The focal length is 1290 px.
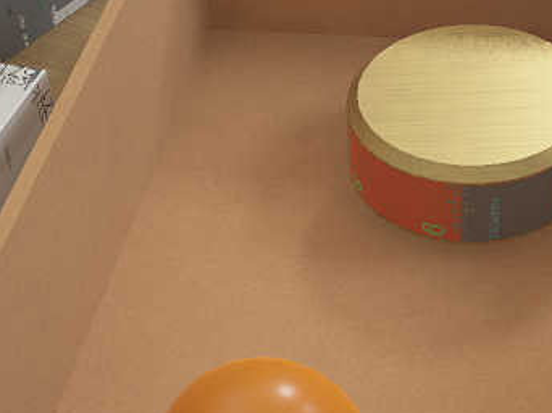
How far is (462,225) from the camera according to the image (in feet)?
1.391

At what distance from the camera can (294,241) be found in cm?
44.3

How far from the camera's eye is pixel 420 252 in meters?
0.434

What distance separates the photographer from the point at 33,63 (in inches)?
21.18

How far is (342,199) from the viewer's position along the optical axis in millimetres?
456

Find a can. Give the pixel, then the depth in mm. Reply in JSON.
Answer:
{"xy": [472, 133], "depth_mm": 423}

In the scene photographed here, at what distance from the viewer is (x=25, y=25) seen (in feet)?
1.773

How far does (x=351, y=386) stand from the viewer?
39.4cm
